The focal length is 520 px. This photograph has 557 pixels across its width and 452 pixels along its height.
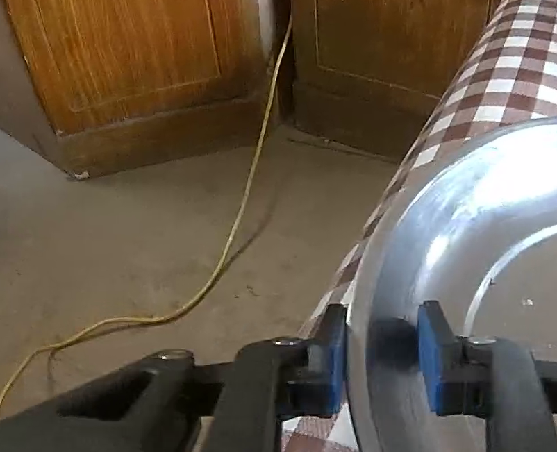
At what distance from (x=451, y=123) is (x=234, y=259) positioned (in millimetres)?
567

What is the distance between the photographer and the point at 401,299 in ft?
0.544

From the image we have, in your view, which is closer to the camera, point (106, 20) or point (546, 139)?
point (546, 139)

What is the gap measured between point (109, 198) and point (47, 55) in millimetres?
288

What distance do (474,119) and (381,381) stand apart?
184 millimetres

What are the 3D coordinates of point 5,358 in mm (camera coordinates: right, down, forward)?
(-451, 214, 735)

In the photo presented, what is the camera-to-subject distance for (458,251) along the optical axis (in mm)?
182

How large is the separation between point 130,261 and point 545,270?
0.744m

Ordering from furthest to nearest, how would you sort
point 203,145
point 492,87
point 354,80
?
point 203,145 → point 354,80 → point 492,87

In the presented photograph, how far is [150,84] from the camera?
851 millimetres

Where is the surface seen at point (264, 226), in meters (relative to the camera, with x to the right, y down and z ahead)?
(-0.024, 0.001, 0.849)

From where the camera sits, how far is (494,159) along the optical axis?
0.607ft

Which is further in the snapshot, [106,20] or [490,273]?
[106,20]

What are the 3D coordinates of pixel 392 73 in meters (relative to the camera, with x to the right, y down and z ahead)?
(0.176, -0.242, 0.780)

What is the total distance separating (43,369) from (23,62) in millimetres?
495

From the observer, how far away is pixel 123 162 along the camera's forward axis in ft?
3.167

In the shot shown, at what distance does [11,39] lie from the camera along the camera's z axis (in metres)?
0.749

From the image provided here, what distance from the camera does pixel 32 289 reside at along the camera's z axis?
0.818 m

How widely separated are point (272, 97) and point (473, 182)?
30.02 inches

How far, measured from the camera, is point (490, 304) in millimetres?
172

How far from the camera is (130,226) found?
0.883 meters

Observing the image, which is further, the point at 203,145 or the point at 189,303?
the point at 203,145

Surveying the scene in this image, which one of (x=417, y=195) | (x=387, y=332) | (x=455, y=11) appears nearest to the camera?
(x=387, y=332)
